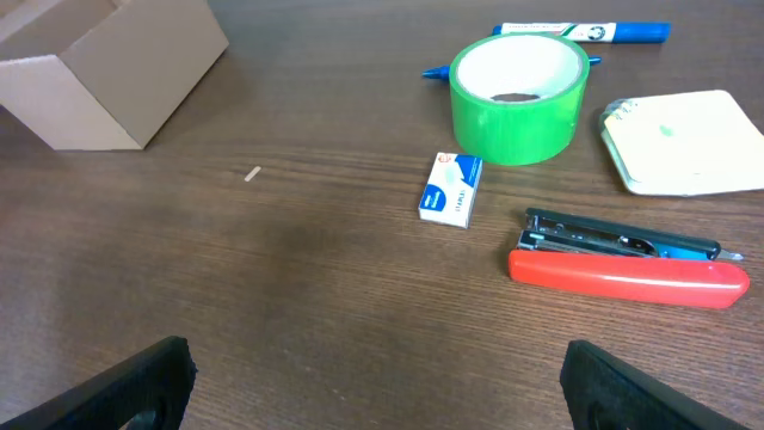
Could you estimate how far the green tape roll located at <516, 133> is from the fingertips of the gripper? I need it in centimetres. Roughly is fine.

20 centimetres

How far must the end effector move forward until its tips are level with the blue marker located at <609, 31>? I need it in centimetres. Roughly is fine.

29 centimetres

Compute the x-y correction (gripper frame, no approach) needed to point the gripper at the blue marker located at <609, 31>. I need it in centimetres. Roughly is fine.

19 centimetres to the right and 8 centimetres up

